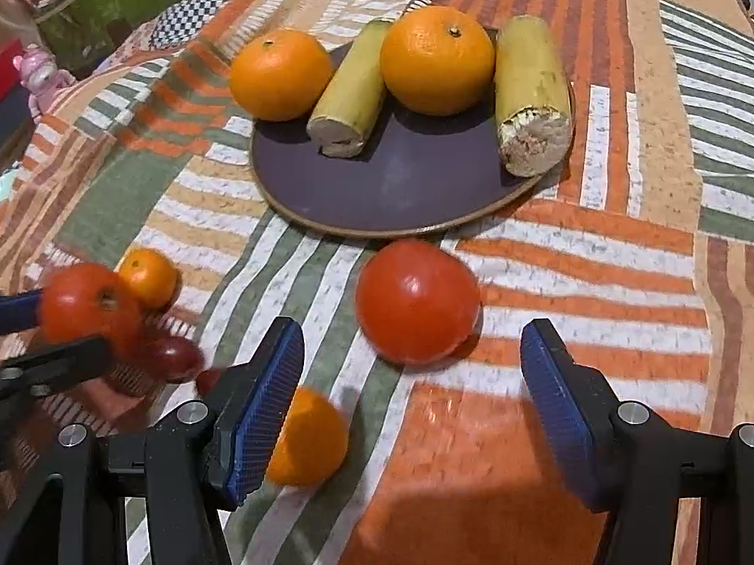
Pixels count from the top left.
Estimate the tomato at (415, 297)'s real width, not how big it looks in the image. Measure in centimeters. 4.4 cm
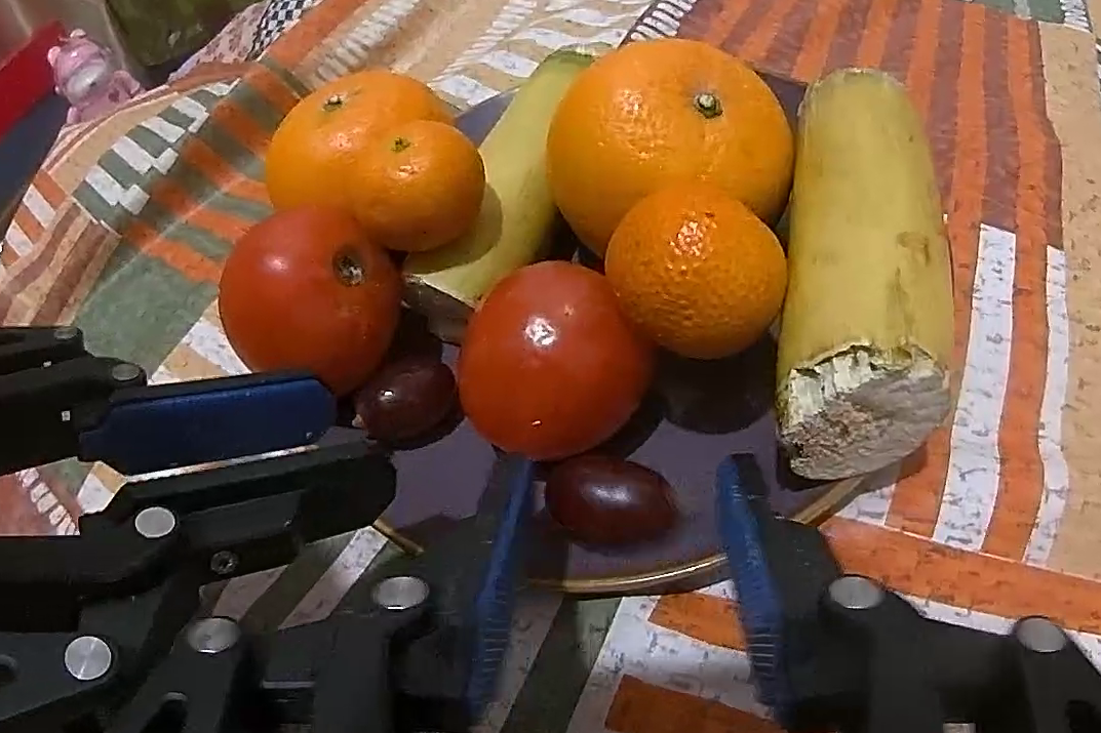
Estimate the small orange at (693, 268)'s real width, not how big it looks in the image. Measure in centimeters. 3.7 cm
